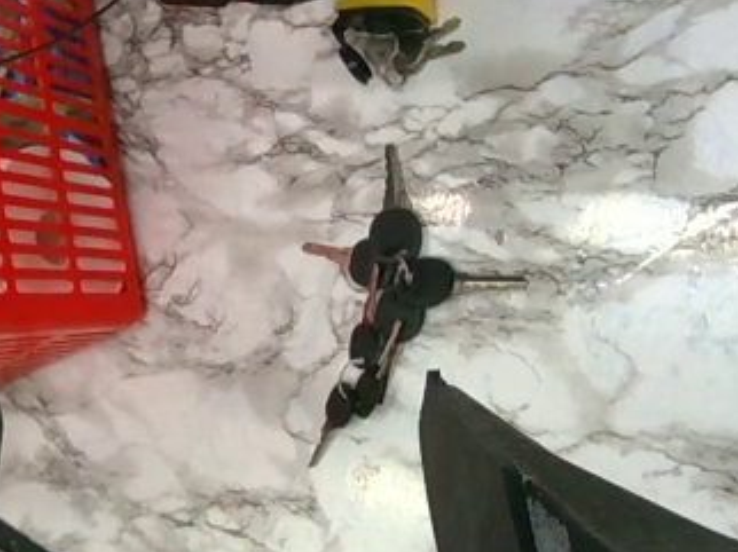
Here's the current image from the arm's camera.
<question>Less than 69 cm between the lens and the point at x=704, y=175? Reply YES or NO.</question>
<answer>YES.</answer>
